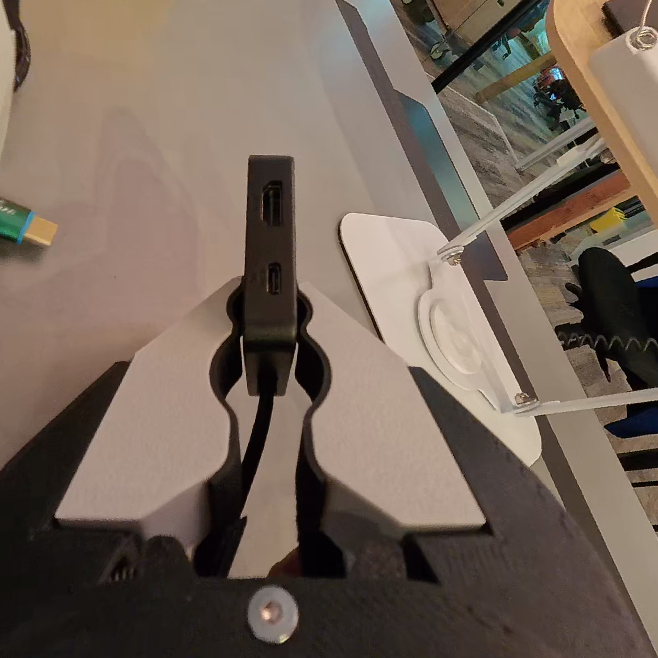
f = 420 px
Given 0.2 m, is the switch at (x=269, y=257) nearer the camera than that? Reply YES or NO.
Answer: YES
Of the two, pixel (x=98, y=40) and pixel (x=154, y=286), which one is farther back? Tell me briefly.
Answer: Pixel (x=98, y=40), I'd say.
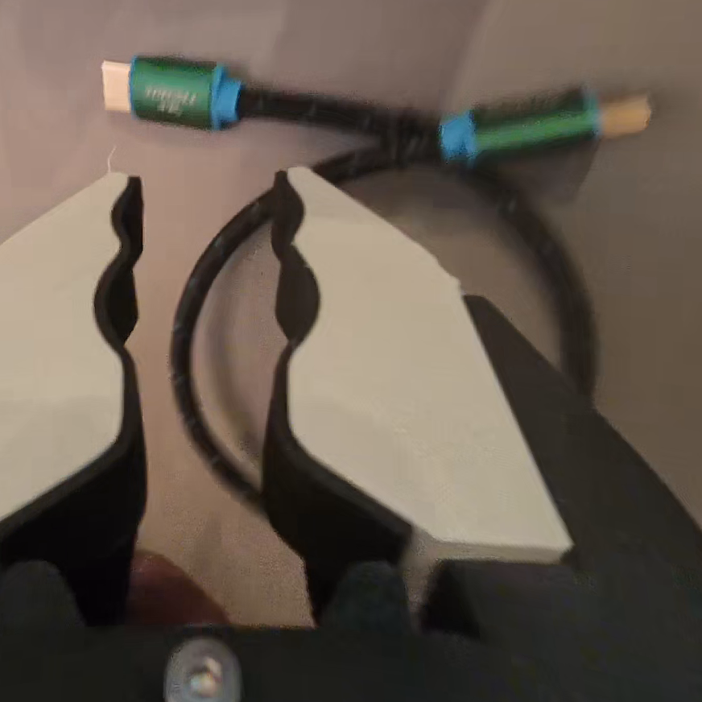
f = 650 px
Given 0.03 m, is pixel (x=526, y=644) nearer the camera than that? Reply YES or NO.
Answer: NO
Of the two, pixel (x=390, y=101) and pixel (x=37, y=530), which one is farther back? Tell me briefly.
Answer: Pixel (x=390, y=101), I'd say.
